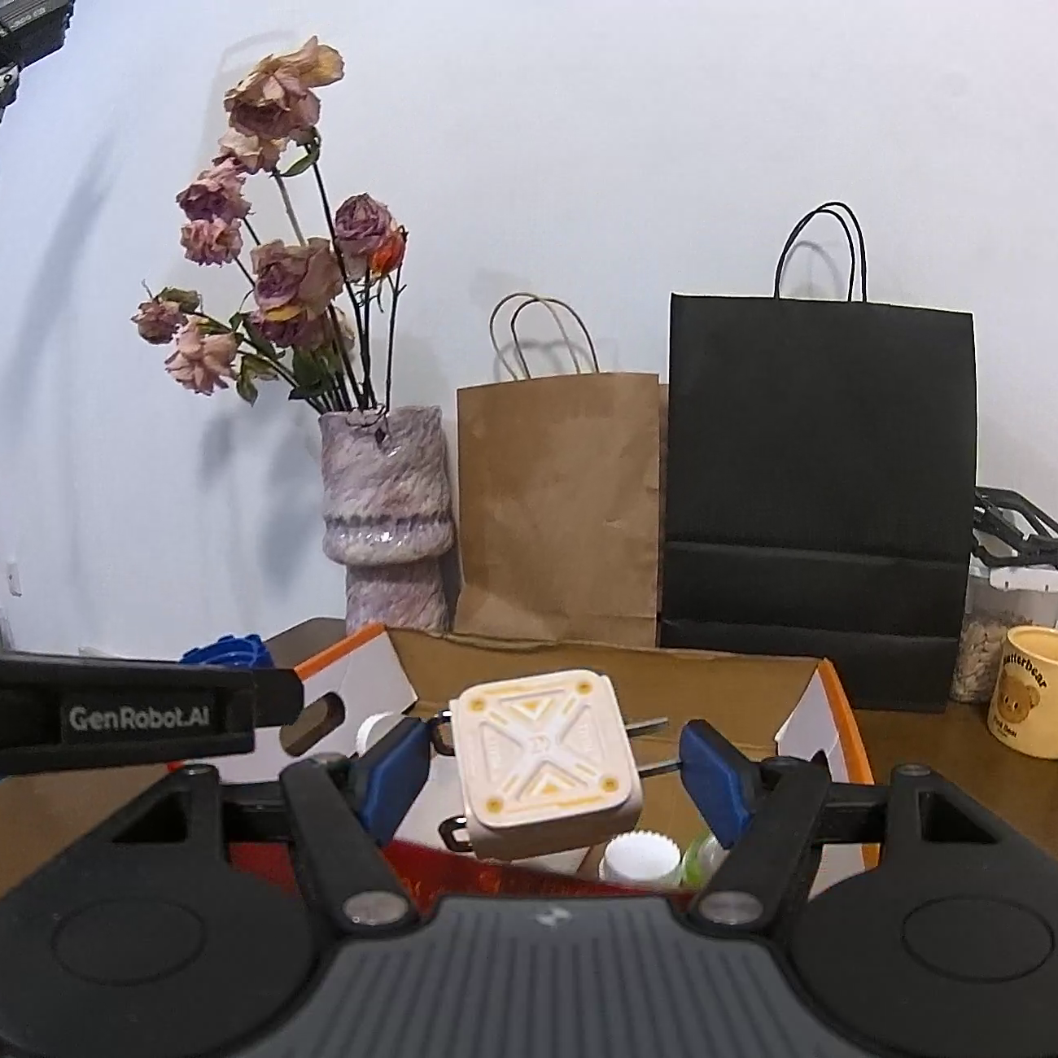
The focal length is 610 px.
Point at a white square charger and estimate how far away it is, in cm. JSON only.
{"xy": [546, 757], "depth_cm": 13.1}
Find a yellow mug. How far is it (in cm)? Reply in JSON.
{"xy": [1051, 700], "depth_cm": 32.8}
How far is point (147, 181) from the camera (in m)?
0.686
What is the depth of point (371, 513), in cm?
54.3
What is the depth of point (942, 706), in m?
0.429
